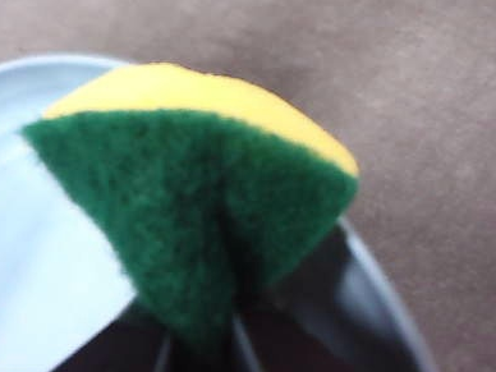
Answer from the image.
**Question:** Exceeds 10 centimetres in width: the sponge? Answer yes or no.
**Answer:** no

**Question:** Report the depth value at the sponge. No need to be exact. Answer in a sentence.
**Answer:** From the viewpoint of this photo, the sponge is 10 centimetres away.

